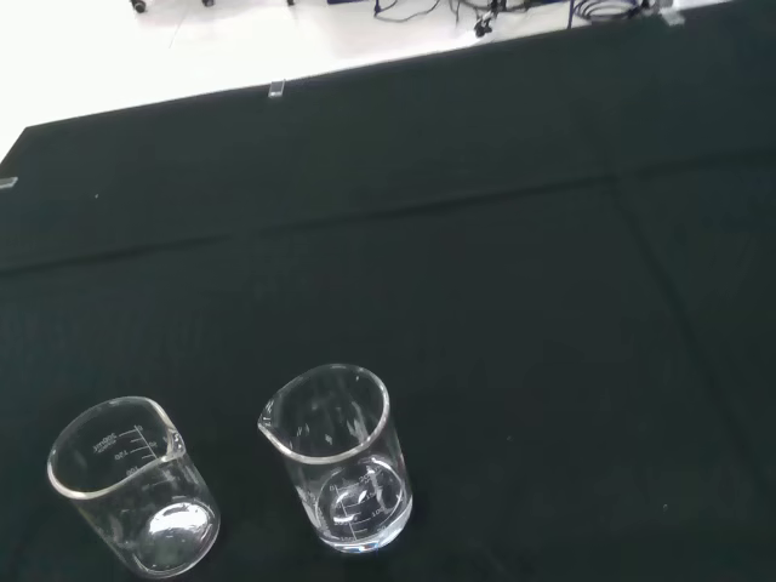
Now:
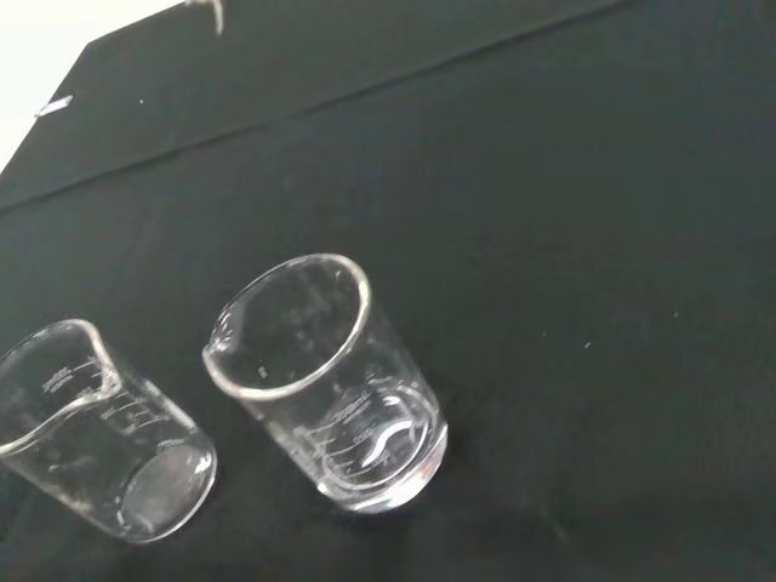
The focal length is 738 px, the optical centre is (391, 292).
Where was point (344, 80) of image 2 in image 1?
[297, 208]
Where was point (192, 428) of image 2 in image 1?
[200, 487]
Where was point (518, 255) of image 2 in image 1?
[454, 366]
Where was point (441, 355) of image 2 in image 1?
[402, 438]
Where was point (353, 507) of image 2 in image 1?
[343, 549]
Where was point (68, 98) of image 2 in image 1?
[13, 180]
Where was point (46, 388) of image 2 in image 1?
[96, 449]
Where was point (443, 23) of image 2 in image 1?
[378, 174]
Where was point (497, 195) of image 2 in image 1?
[434, 320]
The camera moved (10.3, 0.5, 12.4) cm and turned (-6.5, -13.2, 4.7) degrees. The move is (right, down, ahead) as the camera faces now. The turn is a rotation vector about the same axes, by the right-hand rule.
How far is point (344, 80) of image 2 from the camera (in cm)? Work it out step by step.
Same point in image 1: (297, 208)
Lens distortion: small
With the camera's turn undone = (297, 208) rotated by (6.5, 13.2, -4.7) degrees = (457, 123)
Shift in x = 457 − 344 = 113 px
Pixels from centre = 457 − 391 = 66 px
Depth = (focal length × move right − pixels from centre × move ahead) / shift = (738 × 10.3 − 66 × 12.4) / 113 = (7601.4 − 818.4) / 113 = 6783 / 113 = 60.0 cm
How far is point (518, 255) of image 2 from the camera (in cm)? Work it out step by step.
Same point in image 1: (454, 366)
Lens distortion: small
With the camera's turn undone = (454, 366) rotated by (6.5, 13.2, -4.7) degrees = (634, 270)
Shift in x = 634 − 518 = 116 px
Pixels from centre = 634 − 391 = 243 px
Depth = (focal length × move right − pixels from centre × move ahead) / shift = (738 × 10.3 − 243 × 12.4) / 116 = (7601.4 − 3013.2) / 116 = 4588.2 / 116 = 39.6 cm
